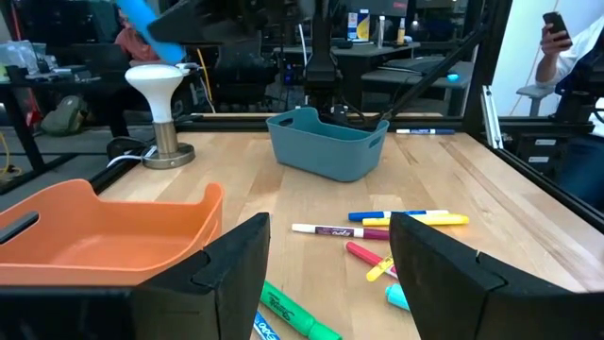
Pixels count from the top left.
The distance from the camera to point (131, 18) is 23 cm.
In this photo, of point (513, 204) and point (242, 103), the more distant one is point (242, 103).
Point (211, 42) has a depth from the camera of 26 cm.
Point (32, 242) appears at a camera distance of 32 cm.
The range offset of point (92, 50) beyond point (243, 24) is 179 cm.
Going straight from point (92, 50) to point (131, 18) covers 235 cm.
